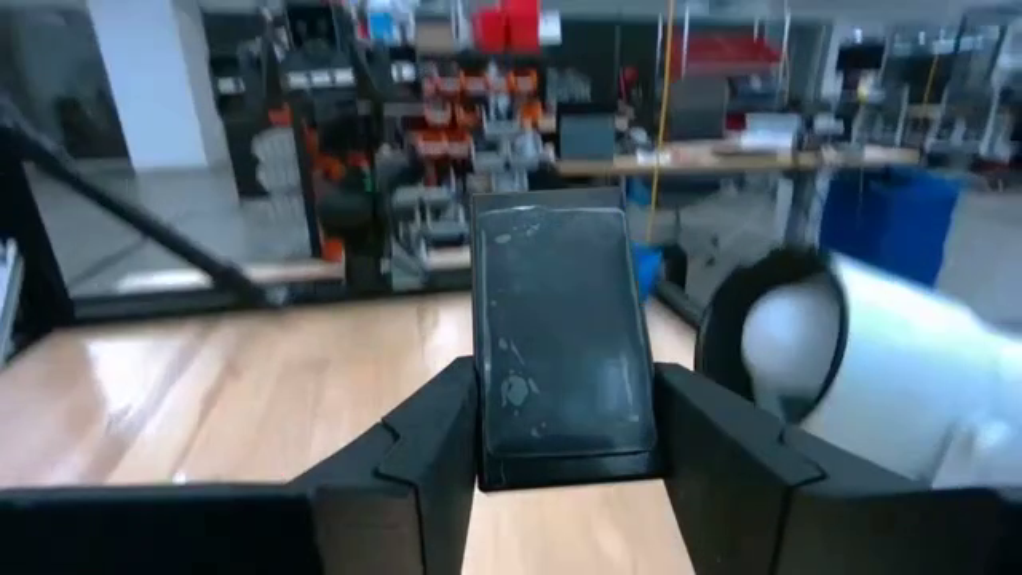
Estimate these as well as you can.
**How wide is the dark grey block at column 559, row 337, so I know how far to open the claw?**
1.3 inches

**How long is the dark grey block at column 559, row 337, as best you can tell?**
2.3 inches

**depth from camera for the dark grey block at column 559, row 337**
3.9 inches

